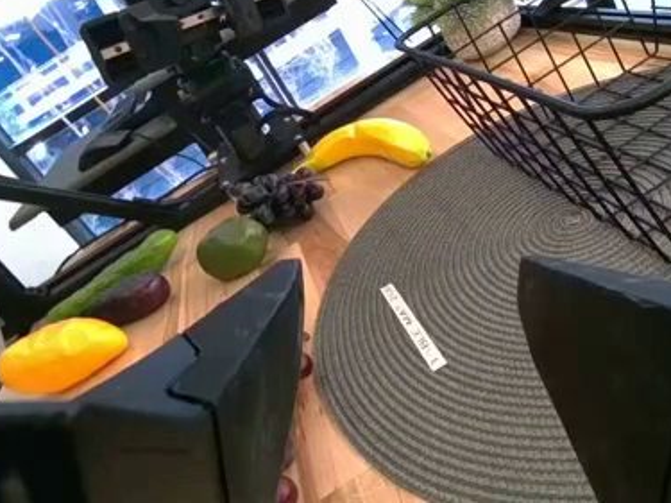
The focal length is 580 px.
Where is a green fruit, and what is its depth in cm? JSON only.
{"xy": [231, 249], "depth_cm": 53.1}
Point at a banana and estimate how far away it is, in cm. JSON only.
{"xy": [374, 136], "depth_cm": 59.1}
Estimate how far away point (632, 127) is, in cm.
42.3
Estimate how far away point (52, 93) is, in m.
3.048
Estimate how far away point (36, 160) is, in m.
3.137
